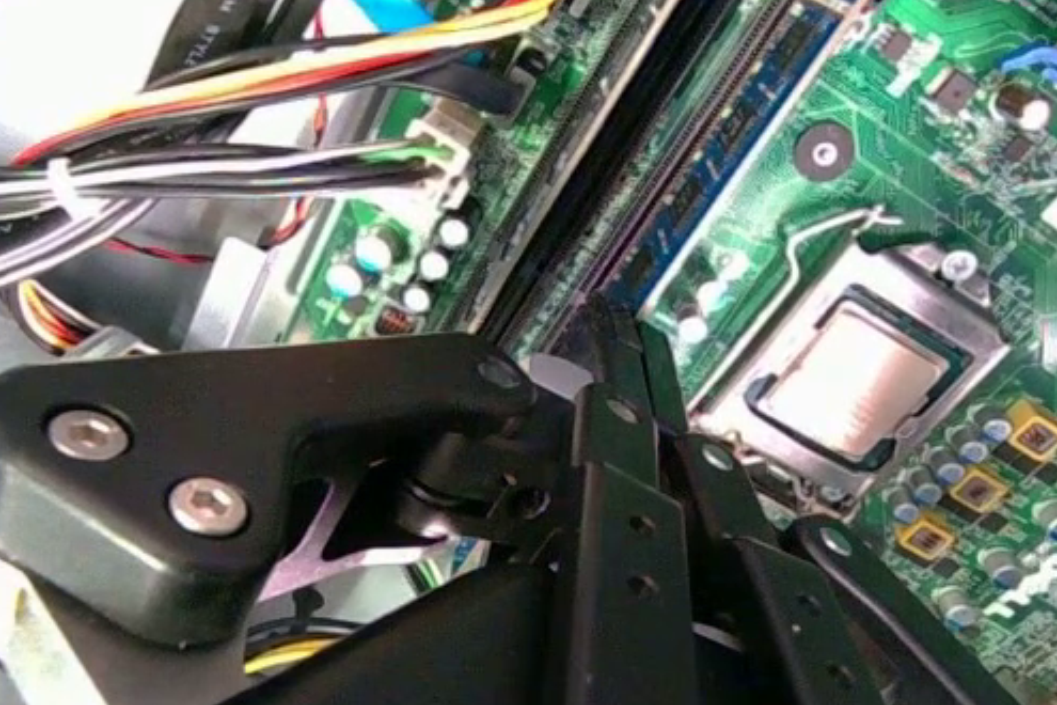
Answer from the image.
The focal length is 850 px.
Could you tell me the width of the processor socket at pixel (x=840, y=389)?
2.2 inches
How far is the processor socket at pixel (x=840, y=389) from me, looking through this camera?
7.6 inches
